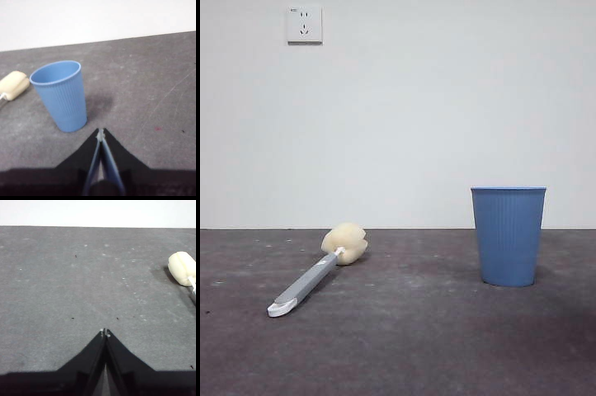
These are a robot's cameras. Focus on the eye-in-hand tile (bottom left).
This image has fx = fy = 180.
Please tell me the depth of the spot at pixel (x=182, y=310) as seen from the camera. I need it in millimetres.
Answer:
Approximately 320mm
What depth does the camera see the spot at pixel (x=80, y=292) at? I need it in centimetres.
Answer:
Approximately 35.7cm
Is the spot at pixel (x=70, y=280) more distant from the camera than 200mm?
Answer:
Yes
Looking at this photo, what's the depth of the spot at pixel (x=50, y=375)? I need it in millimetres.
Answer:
Approximately 57mm
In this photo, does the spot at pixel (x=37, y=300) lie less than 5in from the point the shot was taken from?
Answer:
No
